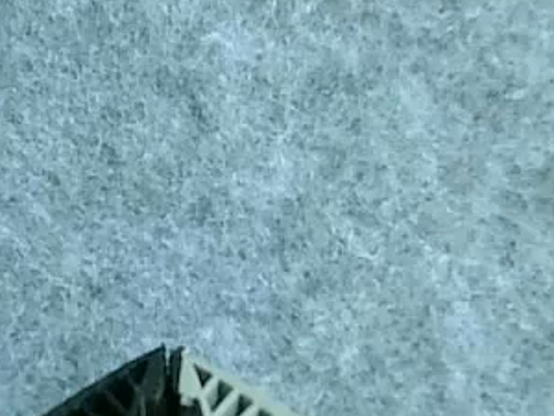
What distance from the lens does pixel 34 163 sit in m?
0.131

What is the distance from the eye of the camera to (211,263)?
0.131 meters

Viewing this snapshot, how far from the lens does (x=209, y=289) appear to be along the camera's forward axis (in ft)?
0.428

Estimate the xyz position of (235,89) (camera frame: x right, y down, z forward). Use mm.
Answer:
(-7, -19, 134)

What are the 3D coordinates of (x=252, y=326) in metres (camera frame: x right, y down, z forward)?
(-0.004, 0.019, 0.130)

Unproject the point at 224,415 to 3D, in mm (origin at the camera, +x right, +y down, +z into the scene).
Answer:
(-7, 27, 106)

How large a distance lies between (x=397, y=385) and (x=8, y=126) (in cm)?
7.4

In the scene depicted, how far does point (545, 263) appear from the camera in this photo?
0.440 ft

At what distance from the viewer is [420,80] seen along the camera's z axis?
5.35 inches

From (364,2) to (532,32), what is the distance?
1.06 inches

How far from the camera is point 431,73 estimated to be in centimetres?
13.6

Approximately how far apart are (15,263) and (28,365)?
1.6cm

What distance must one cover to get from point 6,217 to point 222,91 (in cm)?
4.0

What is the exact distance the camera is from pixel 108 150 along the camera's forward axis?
13.2cm

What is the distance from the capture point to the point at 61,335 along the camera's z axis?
0.128 m

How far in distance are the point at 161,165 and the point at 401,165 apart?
0.125 feet

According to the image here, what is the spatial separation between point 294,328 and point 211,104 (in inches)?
1.49

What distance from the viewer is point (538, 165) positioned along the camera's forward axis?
0.445 feet
